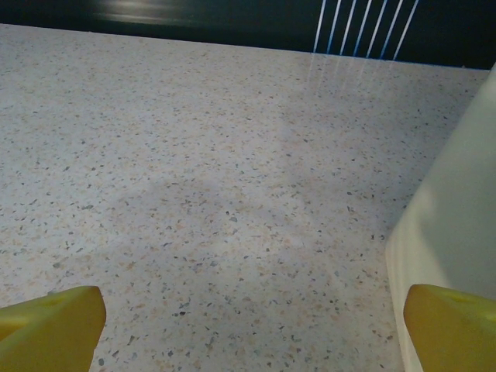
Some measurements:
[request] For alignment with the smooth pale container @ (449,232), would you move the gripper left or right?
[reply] right
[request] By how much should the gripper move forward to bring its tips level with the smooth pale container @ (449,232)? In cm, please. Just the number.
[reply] 4.7
